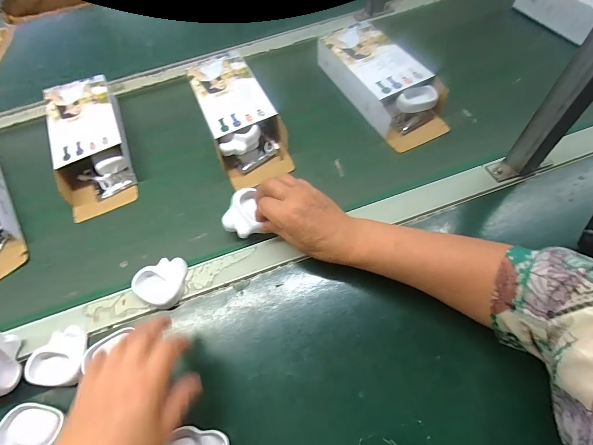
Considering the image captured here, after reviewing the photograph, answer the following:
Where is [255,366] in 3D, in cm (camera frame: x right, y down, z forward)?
(-4.4, 15.5, 34.1)

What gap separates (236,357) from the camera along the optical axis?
1.134 ft

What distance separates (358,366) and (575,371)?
0.18 m

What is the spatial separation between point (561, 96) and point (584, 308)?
0.21m

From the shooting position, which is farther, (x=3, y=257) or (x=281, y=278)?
(x=3, y=257)

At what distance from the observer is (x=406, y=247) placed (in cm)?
32.4

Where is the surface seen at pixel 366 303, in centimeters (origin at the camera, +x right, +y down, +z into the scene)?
(7.9, 9.2, 36.1)

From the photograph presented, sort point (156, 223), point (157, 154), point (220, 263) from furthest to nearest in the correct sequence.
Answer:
point (157, 154) > point (156, 223) > point (220, 263)

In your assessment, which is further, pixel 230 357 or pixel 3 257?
pixel 3 257

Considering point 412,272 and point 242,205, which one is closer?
point 412,272

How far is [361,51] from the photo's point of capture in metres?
0.49

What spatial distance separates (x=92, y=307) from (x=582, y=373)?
0.48 meters

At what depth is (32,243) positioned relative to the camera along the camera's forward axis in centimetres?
44.2

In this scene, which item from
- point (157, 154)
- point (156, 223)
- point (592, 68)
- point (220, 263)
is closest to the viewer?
point (592, 68)

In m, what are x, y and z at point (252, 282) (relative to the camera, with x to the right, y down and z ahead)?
(-0.053, 0.073, 0.385)

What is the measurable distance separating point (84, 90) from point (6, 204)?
208 mm

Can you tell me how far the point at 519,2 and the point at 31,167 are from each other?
871mm

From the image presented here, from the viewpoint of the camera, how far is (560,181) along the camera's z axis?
15.64 inches

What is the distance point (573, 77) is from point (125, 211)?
549mm

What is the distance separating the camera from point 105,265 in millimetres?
415

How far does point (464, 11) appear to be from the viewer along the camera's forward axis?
562 mm

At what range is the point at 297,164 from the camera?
470 mm

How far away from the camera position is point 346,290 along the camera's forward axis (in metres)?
0.37
